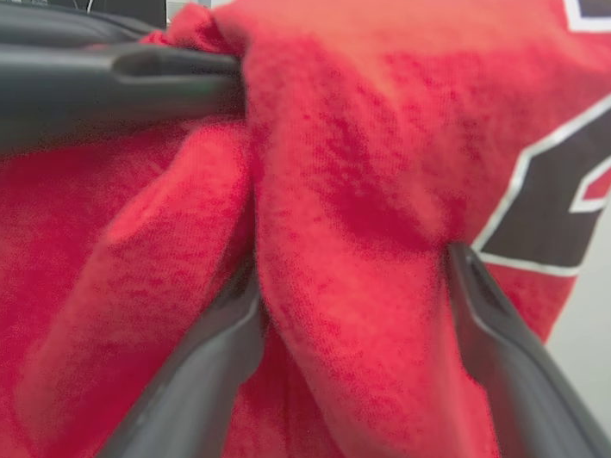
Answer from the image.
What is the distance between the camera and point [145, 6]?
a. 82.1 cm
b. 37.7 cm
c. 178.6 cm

c. 178.6 cm

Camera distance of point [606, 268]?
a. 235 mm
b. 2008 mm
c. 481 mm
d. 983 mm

c. 481 mm

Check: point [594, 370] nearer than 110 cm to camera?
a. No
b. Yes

b. Yes

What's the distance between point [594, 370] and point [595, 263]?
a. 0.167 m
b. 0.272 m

a. 0.167 m

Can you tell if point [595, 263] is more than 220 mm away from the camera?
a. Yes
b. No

a. Yes

